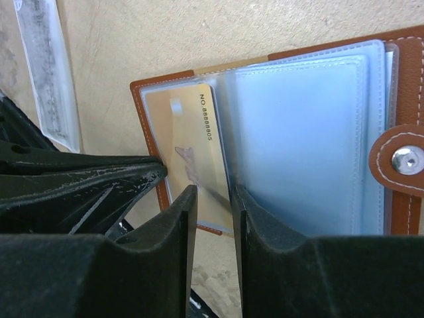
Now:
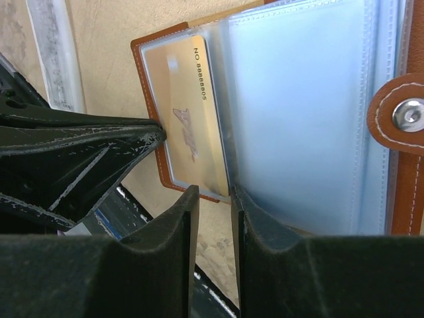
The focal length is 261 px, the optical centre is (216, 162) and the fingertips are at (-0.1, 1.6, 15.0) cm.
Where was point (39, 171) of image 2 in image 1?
[44, 216]
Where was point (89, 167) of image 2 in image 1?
[94, 208]
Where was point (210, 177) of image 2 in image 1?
[213, 209]
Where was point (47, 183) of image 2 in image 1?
[50, 226]
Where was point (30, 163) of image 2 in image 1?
[35, 209]
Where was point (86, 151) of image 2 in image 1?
[91, 192]
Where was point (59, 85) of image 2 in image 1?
[54, 114]
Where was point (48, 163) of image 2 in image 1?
[54, 208]
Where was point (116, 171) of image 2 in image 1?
[119, 207]
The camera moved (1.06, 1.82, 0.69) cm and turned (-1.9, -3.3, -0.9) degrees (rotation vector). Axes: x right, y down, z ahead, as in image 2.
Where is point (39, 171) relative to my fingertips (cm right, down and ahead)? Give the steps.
In image 1: (44, 216)
Lens distortion: small
Corrected for the turn = (44, 216) rotated by (1.9, 3.3, 0.9) degrees = (65, 203)
Shift in y = 203 − 171 = 32 px
Pixels from centre = 203 − 162 = 41 px
Depth = (focal length × move down − pixels from centre × move ahead) ÷ shift = (261 × 1.82 − 41 × 0.69) ÷ 32 = (475.02 − 28.29) ÷ 32 = 446.73 ÷ 32 = 14.0 cm
Right of the camera = (x − centre x) × depth ÷ focal length = (39 − 216) × 14.0 ÷ 261 = -9.5 cm
Down from the camera = (y − centre y) × depth ÷ focal length = (171 − 162) × 14.0 ÷ 261 = 0.5 cm
From the fingertips = (right, down, depth) − fingertips = (-9.5, 0.5, 14.0) − (-0.1, 1.6, 15.0) = (-9.4, -1.1, -1.0) cm
Between the fingers? no
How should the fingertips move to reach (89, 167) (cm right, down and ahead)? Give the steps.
In image 1: (94, 208)
Lens distortion: small
Corrected for the turn = (94, 208) rotated by (1.9, 3.3, 0.9) degrees = (112, 196)
Shift in y = 196 − 167 = 29 px
Pixels from centre = 196 − 162 = 34 px
Depth = (focal length × move down − pixels from centre × move ahead) ÷ shift = (261 × 1.82 − 34 × 0.69) ÷ 29 = (475.02 − 23.46) ÷ 29 = 451.56 ÷ 29 = 15.6 cm
Right of the camera = (x − centre x) × depth ÷ focal length = (89 − 216) × 15.6 ÷ 261 = -7.6 cm
Down from the camera = (y − centre y) × depth ÷ focal length = (167 − 162) × 15.6 ÷ 261 = 0.3 cm
From the fingertips = (right, down, depth) − fingertips = (-7.6, 0.3, 15.6) − (-0.1, 1.6, 15.0) = (-7.5, -1.3, 0.6) cm
Between the fingers? no
